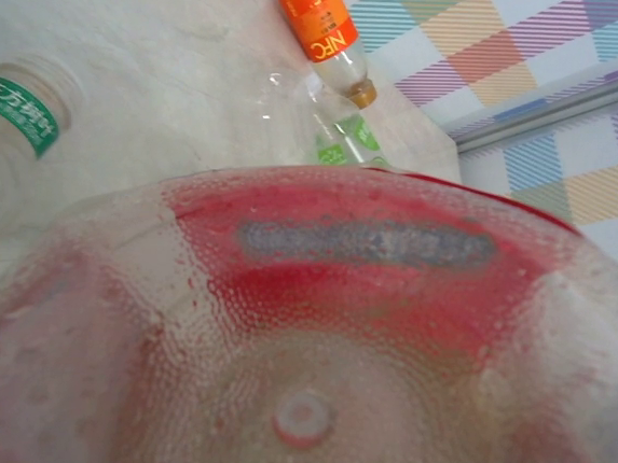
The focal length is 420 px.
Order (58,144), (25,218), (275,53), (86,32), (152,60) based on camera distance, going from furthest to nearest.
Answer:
(275,53) > (152,60) > (86,32) > (58,144) > (25,218)

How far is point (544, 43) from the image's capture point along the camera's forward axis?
603 millimetres

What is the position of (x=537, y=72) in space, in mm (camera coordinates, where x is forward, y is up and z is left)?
(664, 251, -361)

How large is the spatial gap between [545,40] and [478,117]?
0.197m

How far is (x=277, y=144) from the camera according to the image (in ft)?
1.318

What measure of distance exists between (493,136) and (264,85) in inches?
22.19

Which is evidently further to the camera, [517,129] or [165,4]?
[517,129]

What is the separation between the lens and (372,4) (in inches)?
20.69

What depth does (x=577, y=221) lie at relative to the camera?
71.0 centimetres

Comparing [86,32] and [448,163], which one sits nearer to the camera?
[86,32]

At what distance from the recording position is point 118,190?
26.7cm

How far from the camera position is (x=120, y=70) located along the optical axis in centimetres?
28.6

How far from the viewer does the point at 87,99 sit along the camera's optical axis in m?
0.264

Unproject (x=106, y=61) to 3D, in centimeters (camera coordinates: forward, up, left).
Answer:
(28.0, 11.4, 13.6)

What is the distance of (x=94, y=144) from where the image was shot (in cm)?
26.1

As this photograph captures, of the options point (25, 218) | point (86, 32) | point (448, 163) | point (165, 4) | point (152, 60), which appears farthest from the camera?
point (448, 163)

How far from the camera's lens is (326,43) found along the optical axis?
0.439m

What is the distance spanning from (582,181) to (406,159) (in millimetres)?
335

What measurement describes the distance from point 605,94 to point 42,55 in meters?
0.796

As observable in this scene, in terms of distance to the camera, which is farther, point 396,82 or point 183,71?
point 396,82

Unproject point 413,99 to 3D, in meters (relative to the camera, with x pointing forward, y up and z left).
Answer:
(0.716, 0.224, -0.178)

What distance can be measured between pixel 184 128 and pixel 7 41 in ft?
0.386

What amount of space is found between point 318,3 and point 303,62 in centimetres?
6.6
